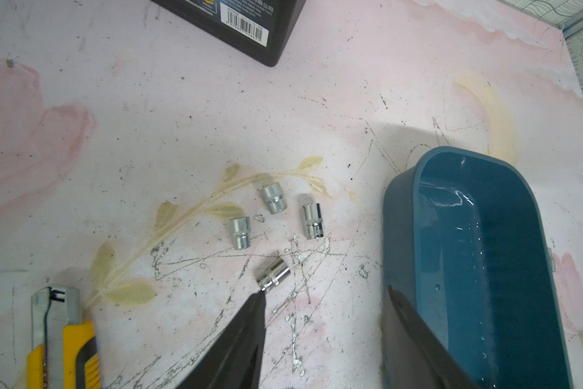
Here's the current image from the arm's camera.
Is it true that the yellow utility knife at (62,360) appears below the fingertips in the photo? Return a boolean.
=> True.
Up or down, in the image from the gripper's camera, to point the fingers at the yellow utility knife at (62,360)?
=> To face the yellow utility knife at (62,360) head-on, the arm should shift in its camera frame down.
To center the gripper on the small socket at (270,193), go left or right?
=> To center on the small socket at (270,193), the arm must translate left.
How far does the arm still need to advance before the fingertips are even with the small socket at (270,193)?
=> For the fingertips to be even with the small socket at (270,193), the arm must advance 11.1 centimetres.
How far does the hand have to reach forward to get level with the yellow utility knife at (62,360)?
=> Along the tool axis, the yellow utility knife at (62,360) sits beyond the tool tip by 1.3 centimetres.
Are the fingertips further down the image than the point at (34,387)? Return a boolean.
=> False.
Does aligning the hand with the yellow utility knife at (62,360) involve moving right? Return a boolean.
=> False
